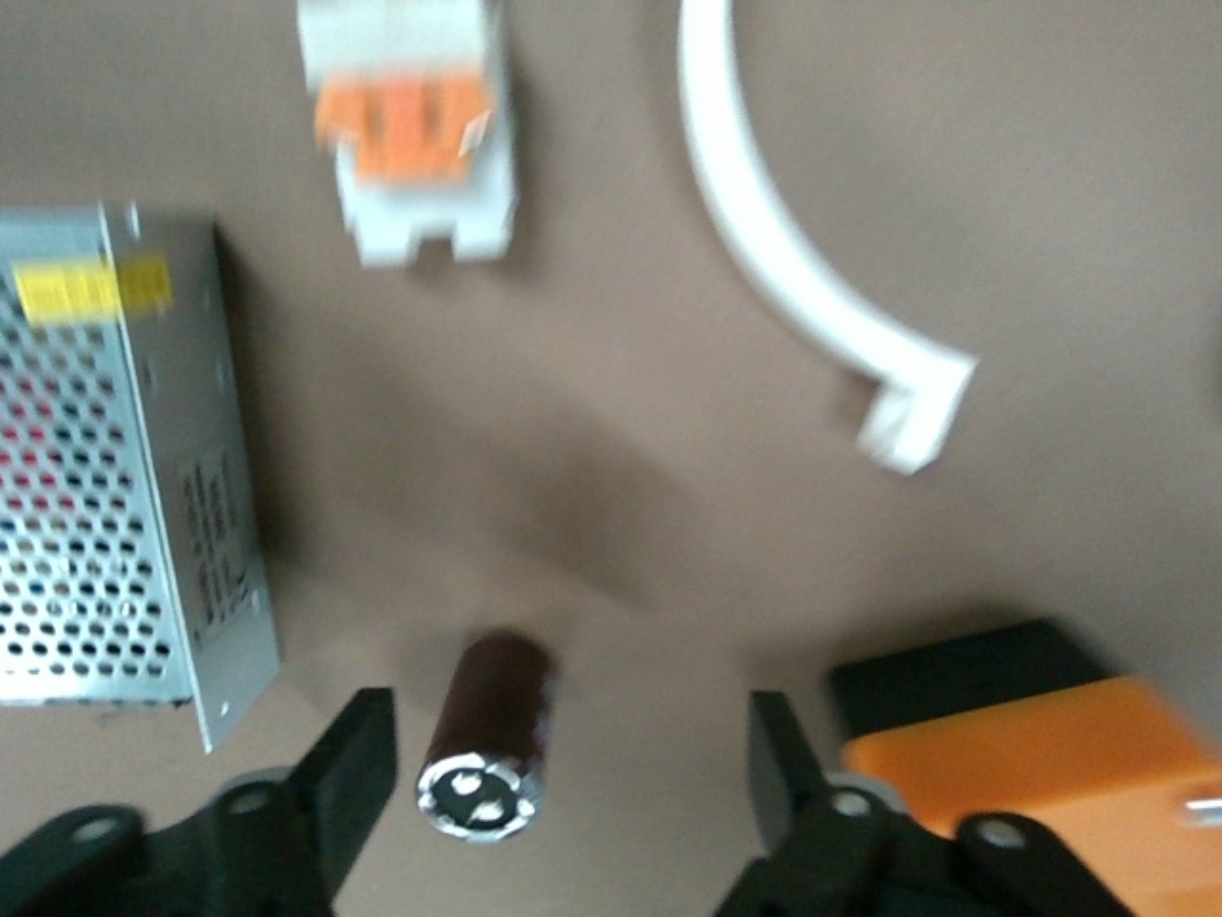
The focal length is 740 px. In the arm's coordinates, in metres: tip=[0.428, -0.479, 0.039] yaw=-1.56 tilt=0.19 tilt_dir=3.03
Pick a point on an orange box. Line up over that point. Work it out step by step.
Orange box: pixel (1041, 736)
Going straight down, the gripper lands at: (584, 641)
Offset right in the image ≈ 0.110 m
Offset up in the image ≈ -0.005 m
Image right, in the arm's axes = (cos(yaw), sin(yaw)) = (cos(-1.56), sin(-1.56)) = (0.011, -1.000)
Image up, in the arm's axes = (-sin(yaw), cos(yaw)) = (1.000, 0.011)
Move = offset right × image right + offset up × image up = 0.110 × (0.011, -1.000) + (-0.005) × (1.000, 0.011) = (-0.004, -0.110) m
New position = tip + move = (0.428, -0.479) + (-0.004, -0.110) = (0.424, -0.589) m
Length of the move = √((-0.004)² + (-0.110)²) = 0.110 m
Lined up to begin with (within 0.02 m)? 0.110 ≥ 0.02, so no
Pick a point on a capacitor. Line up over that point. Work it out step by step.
Capacitor: pixel (487, 736)
Going straight down, the gripper lands at: (584, 641)
Offset right in the image ≈ -0.019 m
Offset up in the image ≈ 0.001 m
Image right, in the arm's axes = (cos(yaw), sin(yaw)) = (cos(-1.56), sin(-1.56)) = (0.011, -1.000)
Image up, in the arm's axes = (-sin(yaw), cos(yaw)) = (1.000, 0.011)
Move = offset right × image right + offset up × image up = -0.019 × (0.011, -1.000) + 0.001 × (1.000, 0.011) = (0.001, 0.019) m
New position = tip + move = (0.428, -0.479) + (0.001, 0.019) = (0.429, -0.460) m
Length of the move = √(0.001² + 0.019²) = 0.019 m
Lined up to begin with (within 0.02 m)? 0.019 < 0.02, so yes
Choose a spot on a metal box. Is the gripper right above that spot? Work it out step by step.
Metal box: pixel (115, 459)
Going straight down, the gripper lands at: (584, 641)
Offset right in the image ≈ -0.096 m
Offset up in the image ≈ 0.065 m
Image right, in the arm's axes = (cos(yaw), sin(yaw)) = (cos(-1.56), sin(-1.56)) = (0.011, -1.000)
Image up, in the arm's axes = (-sin(yaw), cos(yaw)) = (1.000, 0.011)
Move = offset right × image right + offset up × image up = -0.096 × (0.011, -1.000) + 0.065 × (1.000, 0.011) = (0.064, 0.097) m
New position = tip + move = (0.428, -0.479) + (0.064, 0.097) = (0.492, -0.382) m
Length of the move = √(0.064² + 0.097²) = 0.116 m
Lined up (within 0.02 m)? 0.116 ≥ 0.02, so no
